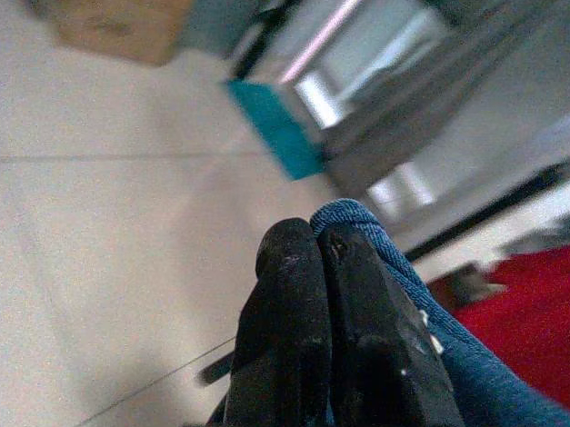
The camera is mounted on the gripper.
**Work out how far point (x=29, y=263) is from the camera's viewpoint. Report lengths in mm.**
689 mm

**Between point (x=288, y=275) and point (x=125, y=409), how much farther out is the latter (mm)?**
591 mm

**Measure the straight-line distance from point (x=342, y=265) to point (x=288, y=275). Report lengths in mm.**
12 mm

**Along the viewing direction, how far away is point (x=91, y=395) (mm)?**
640 mm

**Find the real distance, not the image one, between point (x=125, y=409) and point (x=91, y=395). Report lengths in mm.**
64 mm

**Out of point (x=72, y=297) and point (x=342, y=265), which is closer in?**
point (x=342, y=265)

**What depth would a depth sensor at the camera report for point (x=93, y=322) (mm)?**
701 mm

